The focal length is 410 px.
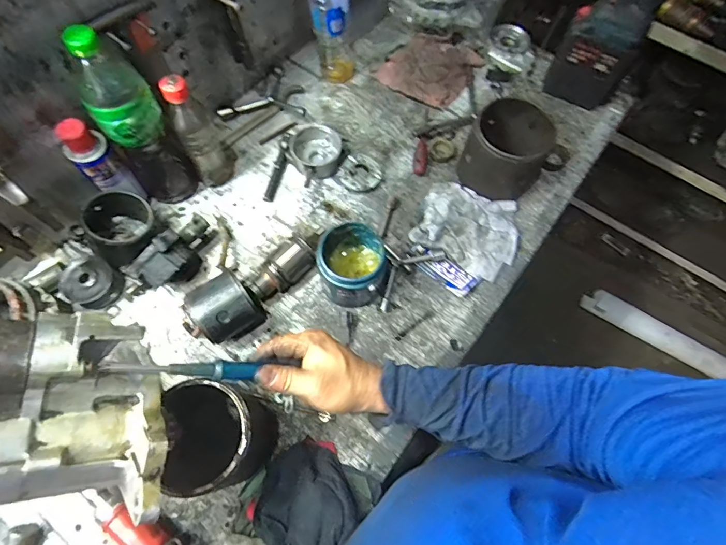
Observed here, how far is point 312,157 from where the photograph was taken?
27.84 inches

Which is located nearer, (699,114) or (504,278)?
(504,278)

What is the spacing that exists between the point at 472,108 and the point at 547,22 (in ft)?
3.733

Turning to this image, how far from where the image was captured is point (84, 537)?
48.7 cm

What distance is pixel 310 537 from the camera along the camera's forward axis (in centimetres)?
45.5

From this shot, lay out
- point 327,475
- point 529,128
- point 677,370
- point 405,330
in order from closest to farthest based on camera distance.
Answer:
point 327,475 → point 405,330 → point 529,128 → point 677,370

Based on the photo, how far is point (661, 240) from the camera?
155.2 cm

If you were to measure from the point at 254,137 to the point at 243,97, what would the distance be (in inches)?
3.57

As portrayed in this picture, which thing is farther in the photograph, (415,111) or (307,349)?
(415,111)

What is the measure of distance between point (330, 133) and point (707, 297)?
165.7 centimetres

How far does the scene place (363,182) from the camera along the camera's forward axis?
2.214 ft

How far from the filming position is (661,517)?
0.218 metres

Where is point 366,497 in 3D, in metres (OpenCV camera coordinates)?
(0.004, 0.280, 0.511)

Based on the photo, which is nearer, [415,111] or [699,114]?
[415,111]

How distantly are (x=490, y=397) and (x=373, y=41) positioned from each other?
74.0 centimetres

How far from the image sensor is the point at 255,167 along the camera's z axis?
69.4cm

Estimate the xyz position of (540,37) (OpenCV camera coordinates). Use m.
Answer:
(0.720, -0.952, 1.662)

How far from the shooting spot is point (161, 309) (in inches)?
23.57

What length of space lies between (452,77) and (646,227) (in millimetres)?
1201

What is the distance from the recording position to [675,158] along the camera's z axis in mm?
1303

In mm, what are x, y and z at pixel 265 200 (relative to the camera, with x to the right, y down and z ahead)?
(-158, -116, 665)

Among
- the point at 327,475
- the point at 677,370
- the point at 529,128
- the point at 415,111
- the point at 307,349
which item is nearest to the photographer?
the point at 307,349

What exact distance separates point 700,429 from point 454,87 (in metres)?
0.671
